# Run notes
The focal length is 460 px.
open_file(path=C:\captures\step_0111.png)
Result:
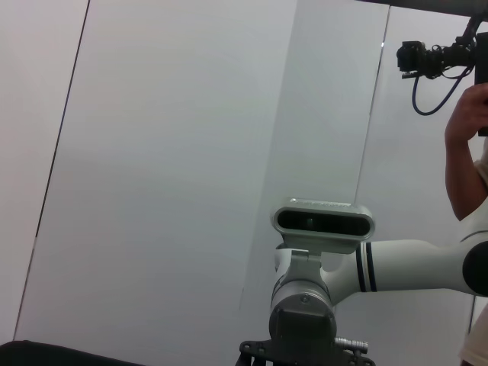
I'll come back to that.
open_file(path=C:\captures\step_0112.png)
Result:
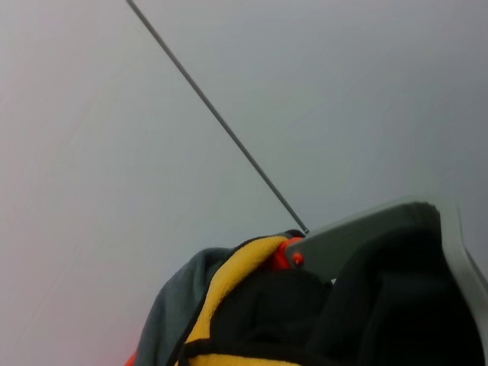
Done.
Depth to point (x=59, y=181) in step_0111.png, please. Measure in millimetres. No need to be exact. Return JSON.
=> {"value_mm": 824}
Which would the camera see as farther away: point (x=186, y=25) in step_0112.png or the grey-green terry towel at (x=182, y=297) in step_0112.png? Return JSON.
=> {"value": "point (x=186, y=25) in step_0112.png"}
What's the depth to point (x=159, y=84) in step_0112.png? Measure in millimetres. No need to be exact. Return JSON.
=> {"value_mm": 430}
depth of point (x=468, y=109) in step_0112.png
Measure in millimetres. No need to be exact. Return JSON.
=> {"value_mm": 526}
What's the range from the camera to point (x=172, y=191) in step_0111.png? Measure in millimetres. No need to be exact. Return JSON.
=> {"value_mm": 848}
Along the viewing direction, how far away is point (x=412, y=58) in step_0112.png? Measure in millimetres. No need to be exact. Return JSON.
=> {"value_mm": 495}
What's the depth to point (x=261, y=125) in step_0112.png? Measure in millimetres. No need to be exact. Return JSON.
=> {"value_mm": 451}
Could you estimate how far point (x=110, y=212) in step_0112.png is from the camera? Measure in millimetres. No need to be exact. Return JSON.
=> {"value_mm": 405}
